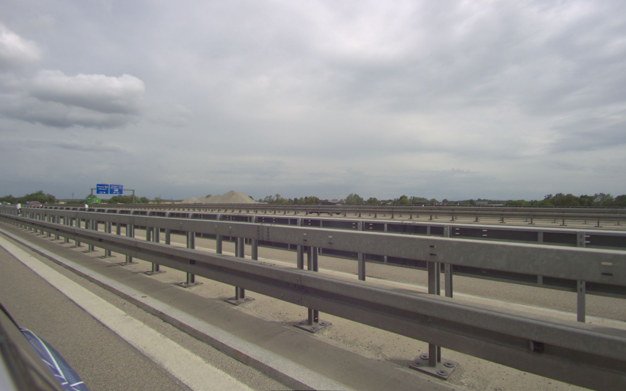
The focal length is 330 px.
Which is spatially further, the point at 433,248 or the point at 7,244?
the point at 7,244

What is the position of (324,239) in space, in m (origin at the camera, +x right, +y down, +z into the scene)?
(0.66, 1.72, 12.71)

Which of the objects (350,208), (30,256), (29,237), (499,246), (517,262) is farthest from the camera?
(350,208)

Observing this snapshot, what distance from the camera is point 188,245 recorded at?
11.5m

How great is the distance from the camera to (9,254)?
9.37 metres

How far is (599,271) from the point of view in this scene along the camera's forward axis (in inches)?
262

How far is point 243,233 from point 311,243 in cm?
499

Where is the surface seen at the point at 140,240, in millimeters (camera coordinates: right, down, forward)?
(-6276, 1689, 12160)

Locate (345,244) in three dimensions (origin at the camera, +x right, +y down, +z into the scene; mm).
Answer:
(1282, 1669, 11131)

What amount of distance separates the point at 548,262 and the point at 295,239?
801cm

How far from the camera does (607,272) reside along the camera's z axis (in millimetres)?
6565

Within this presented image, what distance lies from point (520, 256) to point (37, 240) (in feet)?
52.6

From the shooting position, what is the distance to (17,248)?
1067 cm

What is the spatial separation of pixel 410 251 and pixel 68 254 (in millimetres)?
9584

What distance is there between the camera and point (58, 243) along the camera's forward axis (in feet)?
36.3

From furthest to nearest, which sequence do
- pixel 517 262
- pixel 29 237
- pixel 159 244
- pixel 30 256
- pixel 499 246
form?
pixel 29 237, pixel 159 244, pixel 30 256, pixel 517 262, pixel 499 246

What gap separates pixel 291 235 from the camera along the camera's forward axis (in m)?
14.3

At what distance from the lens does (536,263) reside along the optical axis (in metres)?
7.61

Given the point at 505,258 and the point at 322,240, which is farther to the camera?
the point at 322,240

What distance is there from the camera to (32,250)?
31.9 ft

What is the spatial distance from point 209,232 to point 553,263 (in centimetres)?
1350

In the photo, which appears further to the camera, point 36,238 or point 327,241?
point 36,238

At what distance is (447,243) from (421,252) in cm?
572
